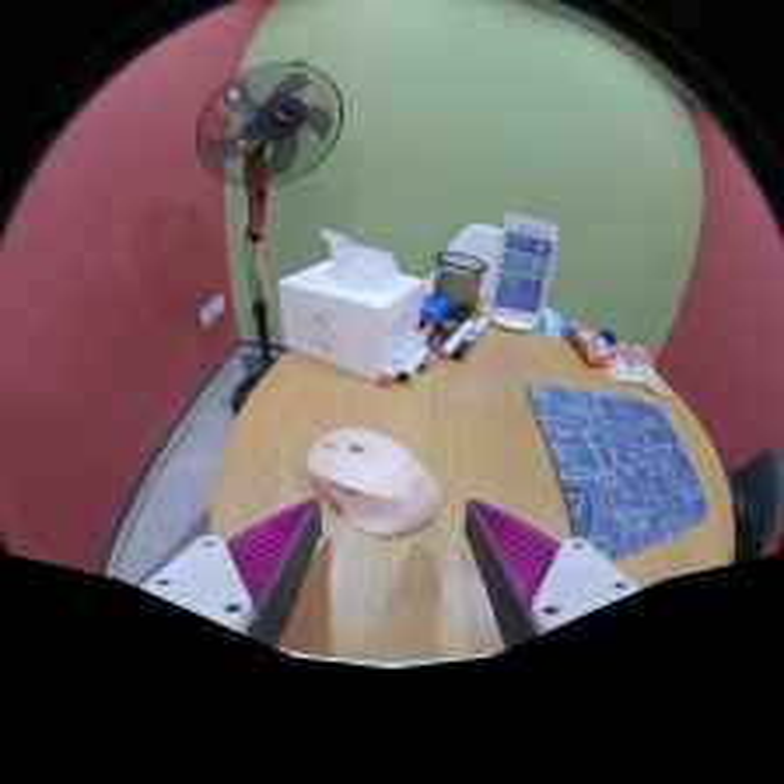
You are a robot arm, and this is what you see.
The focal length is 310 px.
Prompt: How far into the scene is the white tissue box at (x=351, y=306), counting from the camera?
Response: 30.7 cm

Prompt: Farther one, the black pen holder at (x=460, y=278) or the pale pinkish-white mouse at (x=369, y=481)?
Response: The black pen holder

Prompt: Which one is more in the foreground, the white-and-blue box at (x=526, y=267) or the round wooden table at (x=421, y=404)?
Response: The round wooden table

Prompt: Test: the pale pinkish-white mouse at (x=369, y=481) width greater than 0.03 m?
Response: Yes

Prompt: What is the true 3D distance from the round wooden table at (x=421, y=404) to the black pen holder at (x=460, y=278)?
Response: 23.6 cm

